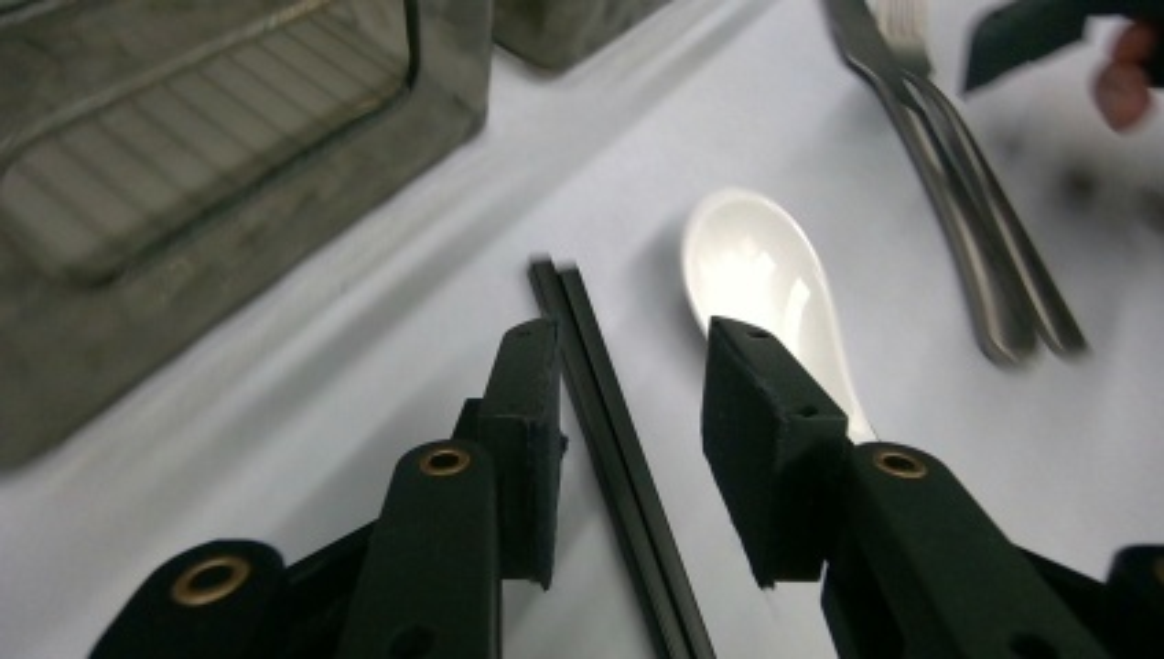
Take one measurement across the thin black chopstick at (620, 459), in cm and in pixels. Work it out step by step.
Actual size ≈ 1.1 cm
Edges: (598, 468), (642, 452)
Size in the image = √((642 - 598)² + (468 - 452)²) = 47 px
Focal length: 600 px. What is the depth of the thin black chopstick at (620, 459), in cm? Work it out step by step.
Distance = focal length · actual size / size in the image = 600 · 1.1 / 47 = 14.0 cm
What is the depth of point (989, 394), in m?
0.170
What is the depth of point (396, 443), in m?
0.132
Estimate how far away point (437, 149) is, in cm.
16.9
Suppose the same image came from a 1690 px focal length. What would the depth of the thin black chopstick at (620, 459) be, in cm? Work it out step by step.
Distance = focal length · actual size / size in the image = 1690 · 1.1 / 47 = 39.6 cm
